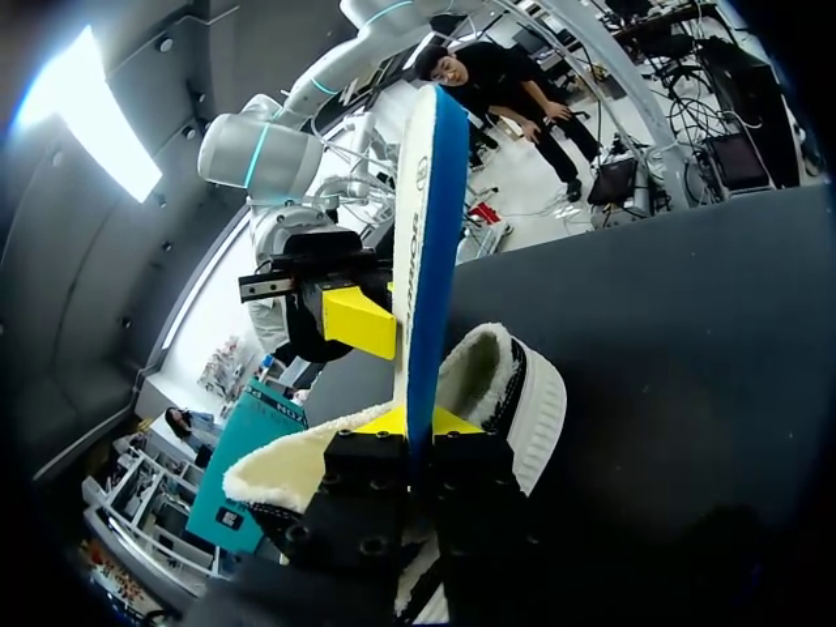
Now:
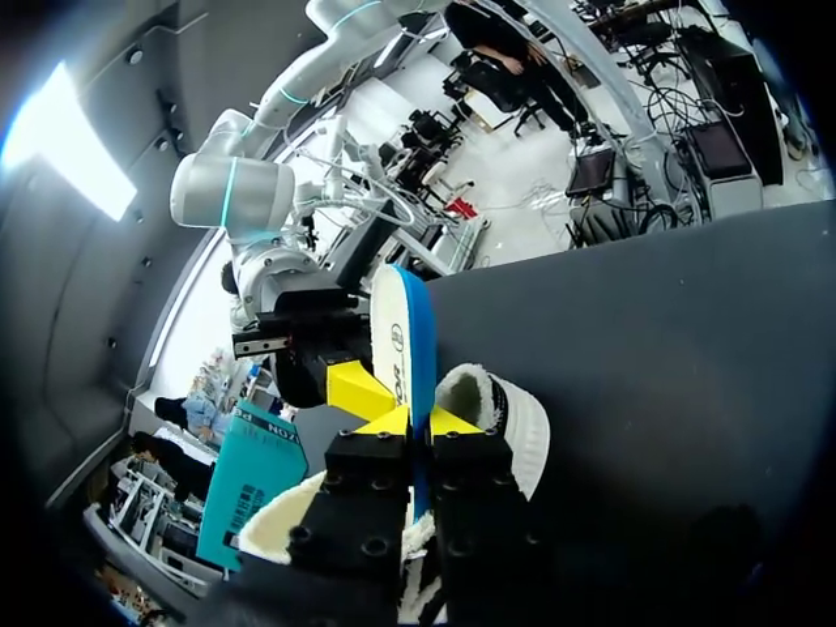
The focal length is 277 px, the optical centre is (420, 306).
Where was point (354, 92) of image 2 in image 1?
[383, 93]
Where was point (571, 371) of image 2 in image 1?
[588, 338]
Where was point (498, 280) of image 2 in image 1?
[520, 260]
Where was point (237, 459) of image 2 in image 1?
[241, 431]
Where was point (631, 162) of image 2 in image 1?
[653, 173]
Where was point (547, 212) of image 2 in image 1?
[570, 220]
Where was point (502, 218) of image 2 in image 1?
[524, 225]
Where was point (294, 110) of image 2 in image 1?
[324, 100]
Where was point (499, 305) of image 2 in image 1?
[518, 282]
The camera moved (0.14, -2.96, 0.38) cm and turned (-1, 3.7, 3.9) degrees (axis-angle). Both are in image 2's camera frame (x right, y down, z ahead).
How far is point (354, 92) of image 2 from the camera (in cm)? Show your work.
Same point in image 1: (383, 93)
Lens distortion: too large to triangulate
Estimated depth ≈ 442.7 cm
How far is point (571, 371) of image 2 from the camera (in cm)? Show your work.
Same point in image 1: (588, 338)
Lens distortion: too large to triangulate
Estimated depth ≈ 14.7 cm
